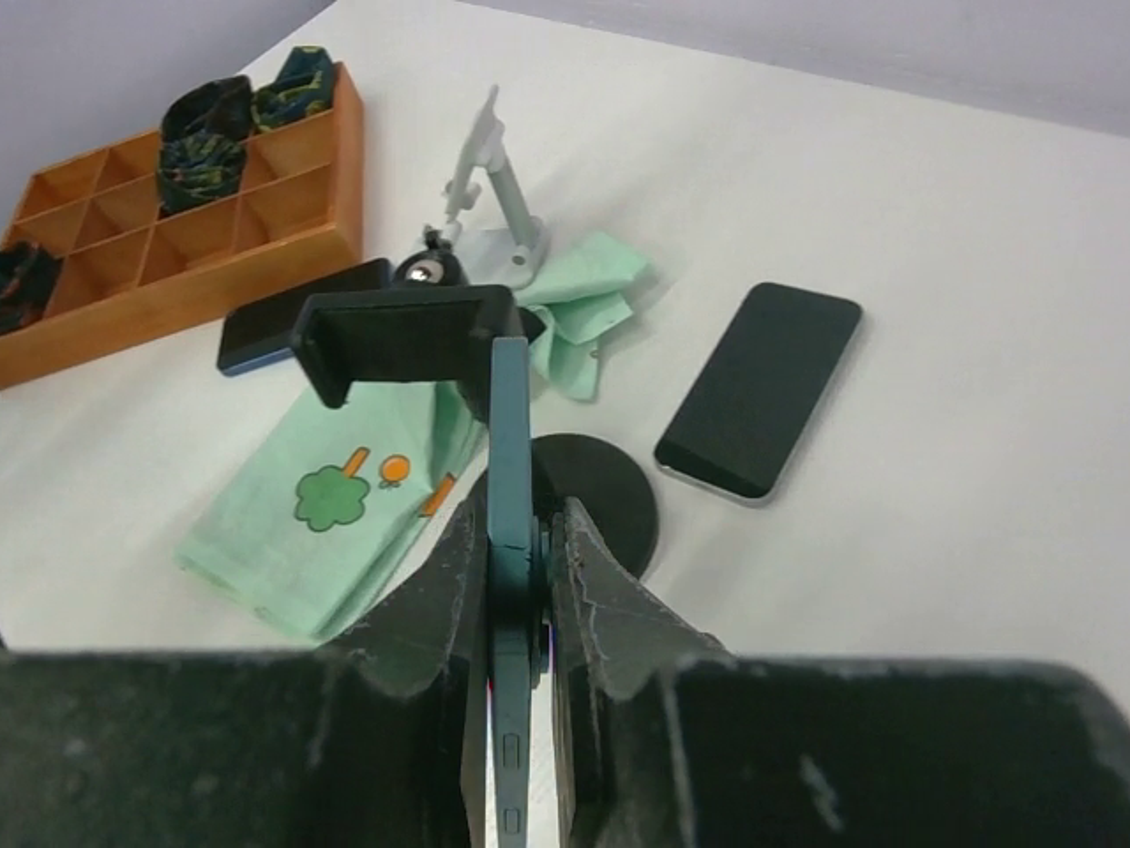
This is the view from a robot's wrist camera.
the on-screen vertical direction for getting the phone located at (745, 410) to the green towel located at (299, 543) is down
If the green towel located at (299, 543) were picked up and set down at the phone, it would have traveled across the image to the right.
